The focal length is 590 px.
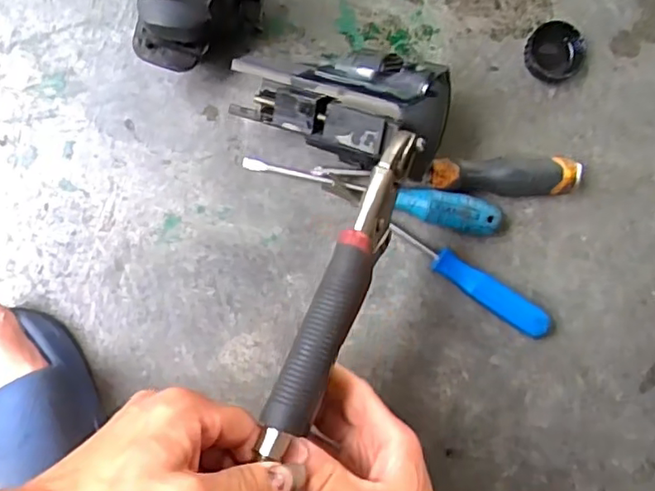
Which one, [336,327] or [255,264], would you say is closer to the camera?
[336,327]

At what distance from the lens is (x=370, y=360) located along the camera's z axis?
1.512 ft

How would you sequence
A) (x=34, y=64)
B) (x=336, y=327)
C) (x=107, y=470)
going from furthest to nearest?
(x=34, y=64) > (x=336, y=327) > (x=107, y=470)

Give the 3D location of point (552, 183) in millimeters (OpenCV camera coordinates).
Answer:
(166, -46, 436)

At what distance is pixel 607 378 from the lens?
466 millimetres

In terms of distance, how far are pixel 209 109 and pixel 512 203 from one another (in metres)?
0.25

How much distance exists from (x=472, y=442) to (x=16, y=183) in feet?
1.33

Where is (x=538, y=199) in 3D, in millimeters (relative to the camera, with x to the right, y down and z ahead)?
(166, -36, 462)

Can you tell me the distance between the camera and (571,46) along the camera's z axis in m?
0.45

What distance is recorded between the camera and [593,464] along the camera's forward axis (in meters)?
0.47

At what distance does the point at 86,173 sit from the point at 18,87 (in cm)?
8.3

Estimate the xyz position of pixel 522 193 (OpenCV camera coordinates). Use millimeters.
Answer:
(146, -39, 441)

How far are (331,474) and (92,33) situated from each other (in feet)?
1.21

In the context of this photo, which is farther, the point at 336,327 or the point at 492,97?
the point at 492,97

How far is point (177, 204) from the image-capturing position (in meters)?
0.46

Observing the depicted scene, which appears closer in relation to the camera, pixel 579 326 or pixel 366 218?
pixel 366 218

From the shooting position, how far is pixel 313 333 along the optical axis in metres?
0.32

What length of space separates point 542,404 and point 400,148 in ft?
0.82

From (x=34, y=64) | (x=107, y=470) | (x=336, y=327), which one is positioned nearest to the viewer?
(x=107, y=470)

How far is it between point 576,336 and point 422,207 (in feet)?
0.54

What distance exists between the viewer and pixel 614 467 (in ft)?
1.53

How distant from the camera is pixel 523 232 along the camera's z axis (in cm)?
46.6

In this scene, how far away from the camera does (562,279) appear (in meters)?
0.47
